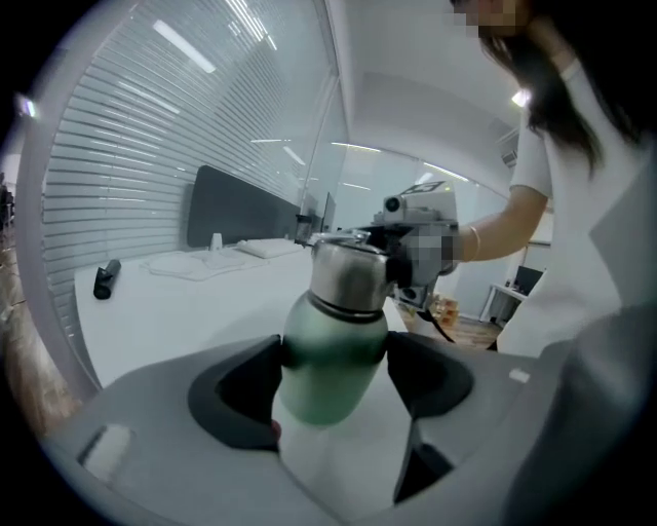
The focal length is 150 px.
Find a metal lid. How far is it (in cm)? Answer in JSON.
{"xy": [350, 279], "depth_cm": 8.3}
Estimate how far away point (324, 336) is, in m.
0.082
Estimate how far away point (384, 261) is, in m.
0.071
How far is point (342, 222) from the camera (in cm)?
226.9
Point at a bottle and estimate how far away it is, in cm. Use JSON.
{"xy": [336, 328], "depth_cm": 8.2}
